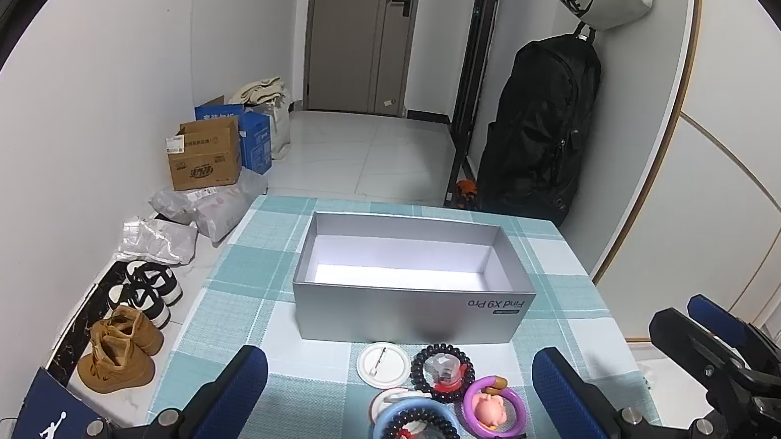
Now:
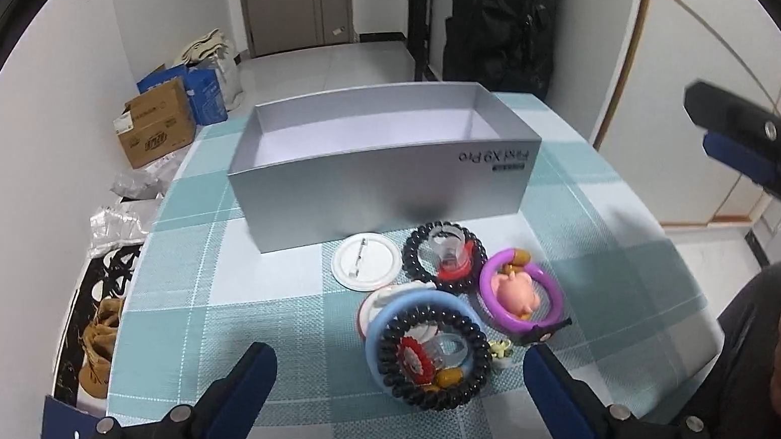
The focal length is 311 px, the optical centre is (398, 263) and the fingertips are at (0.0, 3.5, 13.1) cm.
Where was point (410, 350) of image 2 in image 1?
[404, 437]
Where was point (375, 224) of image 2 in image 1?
[395, 336]
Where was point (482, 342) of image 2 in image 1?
out of view
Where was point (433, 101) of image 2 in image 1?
[459, 237]
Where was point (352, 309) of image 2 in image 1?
[367, 400]
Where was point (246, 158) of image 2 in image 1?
[305, 263]
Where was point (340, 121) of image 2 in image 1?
[380, 239]
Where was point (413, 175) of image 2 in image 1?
[431, 310]
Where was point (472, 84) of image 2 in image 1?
[494, 226]
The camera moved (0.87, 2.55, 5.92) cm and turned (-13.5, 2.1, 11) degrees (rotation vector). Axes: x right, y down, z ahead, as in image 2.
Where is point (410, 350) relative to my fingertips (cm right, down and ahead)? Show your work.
In image 1: (404, 437)
Lens distortion: too large to triangulate
Depth by eye: about 13.4 cm
Right of the camera = (x - centre x) * depth / focal length = (410 - 398) * 13.4 / 311 = 0.5 cm
Down from the camera = (y - centre y) * depth / focal length = (350 - 263) * 13.4 / 311 = 3.7 cm
Offset = (right, down, depth) - fingertips = (0.5, 3.7, 13.4) - (0.0, 3.5, 13.1) = (0.5, 0.2, 0.3) cm
Between the fingers? yes
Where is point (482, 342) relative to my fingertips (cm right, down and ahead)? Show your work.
In image 1: out of view, so can't triangulate
Depth by eye: about 13.7 cm
Right of the camera: about 3.9 cm
Down from the camera: about 3.6 cm
Offset = (right, down, depth) - fingertips = (3.9, 3.6, 13.7) - (0.0, 3.5, 13.1) = (3.9, 0.1, 0.6) cm
Between the fingers? maybe
